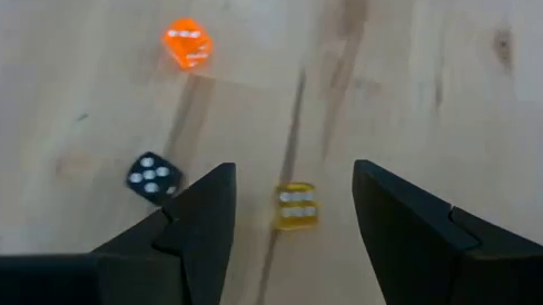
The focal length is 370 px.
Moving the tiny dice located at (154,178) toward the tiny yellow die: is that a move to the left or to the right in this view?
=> Right
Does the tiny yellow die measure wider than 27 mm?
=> No
